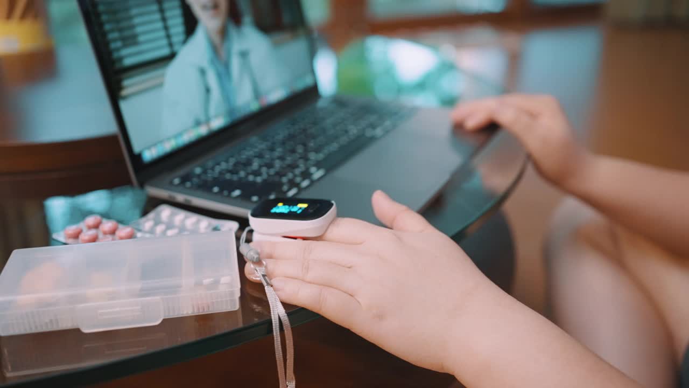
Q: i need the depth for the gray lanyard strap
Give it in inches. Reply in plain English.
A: The gray lanyard strap appears at a camera distance of 21.7 inches.
